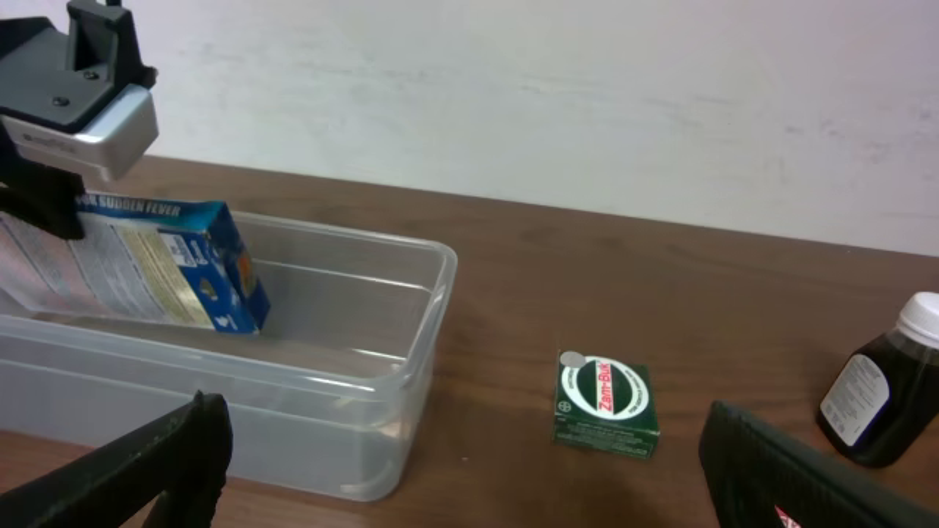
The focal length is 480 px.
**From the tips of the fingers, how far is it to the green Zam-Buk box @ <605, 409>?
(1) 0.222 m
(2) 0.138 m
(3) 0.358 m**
(1) 0.222 m

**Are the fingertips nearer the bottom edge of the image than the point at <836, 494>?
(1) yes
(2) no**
(2) no

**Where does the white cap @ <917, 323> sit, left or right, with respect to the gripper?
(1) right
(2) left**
(1) right

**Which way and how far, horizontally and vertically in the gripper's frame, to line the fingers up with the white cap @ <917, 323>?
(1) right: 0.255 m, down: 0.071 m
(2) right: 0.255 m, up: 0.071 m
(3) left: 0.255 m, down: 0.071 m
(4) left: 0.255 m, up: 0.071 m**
(1) right: 0.255 m, down: 0.071 m

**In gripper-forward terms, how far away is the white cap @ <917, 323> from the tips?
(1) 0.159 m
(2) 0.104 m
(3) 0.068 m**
(1) 0.159 m

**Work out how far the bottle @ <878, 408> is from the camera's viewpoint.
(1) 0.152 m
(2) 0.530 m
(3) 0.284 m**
(3) 0.284 m

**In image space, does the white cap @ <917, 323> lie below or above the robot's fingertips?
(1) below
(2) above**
(2) above

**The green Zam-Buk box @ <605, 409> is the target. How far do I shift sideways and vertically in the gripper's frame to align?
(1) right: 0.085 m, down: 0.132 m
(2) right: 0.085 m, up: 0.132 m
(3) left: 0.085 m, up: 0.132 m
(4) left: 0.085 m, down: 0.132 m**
(1) right: 0.085 m, down: 0.132 m

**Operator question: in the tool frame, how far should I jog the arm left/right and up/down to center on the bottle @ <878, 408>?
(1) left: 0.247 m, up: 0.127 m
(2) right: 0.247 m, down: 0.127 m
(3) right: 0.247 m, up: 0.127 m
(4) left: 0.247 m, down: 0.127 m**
(2) right: 0.247 m, down: 0.127 m

